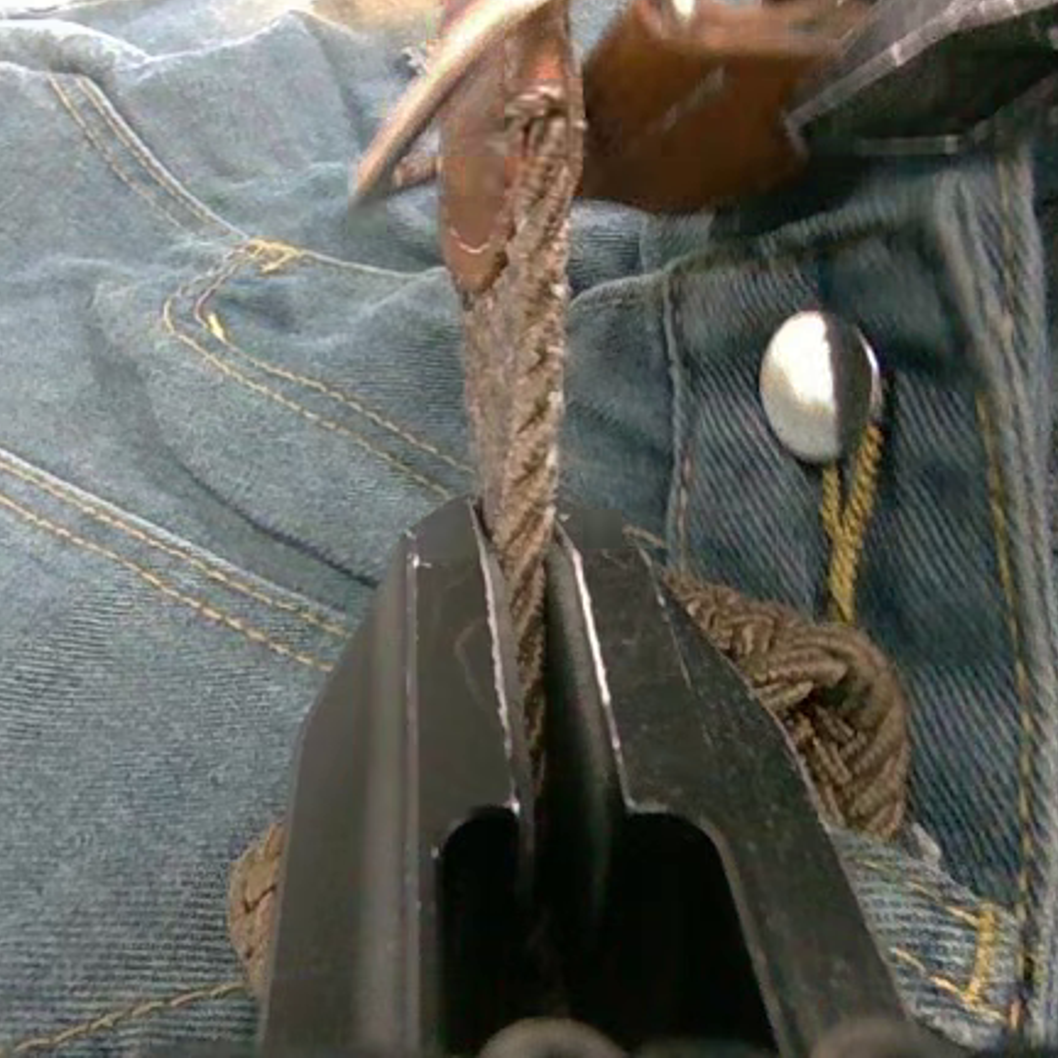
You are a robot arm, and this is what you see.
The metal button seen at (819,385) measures 0.016 meters across.
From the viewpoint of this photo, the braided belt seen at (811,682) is 0.098 meters away.
